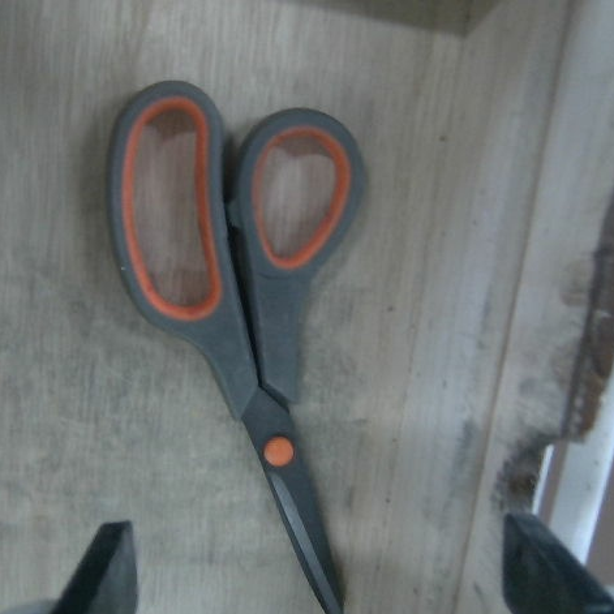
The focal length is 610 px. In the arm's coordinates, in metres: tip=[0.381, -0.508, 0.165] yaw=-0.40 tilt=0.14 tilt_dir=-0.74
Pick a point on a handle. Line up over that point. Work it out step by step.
Handle: at (210, 322)
Spot straight below the gripper: (288, 465)
Gap right in the picture ~ -0.024 m
Gap up in the picture ~ 0.052 m
Picture right, in the arm's axes = (cos(yaw), sin(yaw)) = (cos(-0.40), sin(-0.40)) = (0.921, -0.389)
Picture up, in the arm's axes = (-sin(yaw), cos(yaw)) = (0.389, 0.921)
Move = gap right * picture right + gap up * picture up = -0.024 * (0.921, -0.389) + 0.052 * (0.389, 0.921) = (-0.002, 0.057) m
Target = tip + move = (0.381, -0.508) + (-0.002, 0.057) = (0.379, -0.451) m
Distance to move = sqrt((-0.002)**2 + 0.057**2) = 0.057 m
Lined up already (within 0.02 m)? 0.057 >= 0.02, so no
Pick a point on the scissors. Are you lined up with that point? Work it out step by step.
Scissors: at (248, 338)
Spot straight below the gripper: (288, 465)
Gap right in the picture ~ -0.013 m
Gap up in the picture ~ 0.046 m
Picture right, in the arm's axes = (cos(yaw), sin(yaw)) = (cos(-0.40), sin(-0.40)) = (0.921, -0.389)
Picture up, in the arm's axes = (-sin(yaw), cos(yaw)) = (0.389, 0.921)
Move = gap right * picture right + gap up * picture up = -0.013 * (0.921, -0.389) + 0.046 * (0.389, 0.921) = (0.006, 0.047) m
Target = tip + move = (0.381, -0.508) + (0.006, 0.047) = (0.387, -0.461) m
Distance to move = sqrt(0.006**2 + 0.047**2) = 0.047 m
Lined up (within 0.02 m)? 0.047 >= 0.02, so no
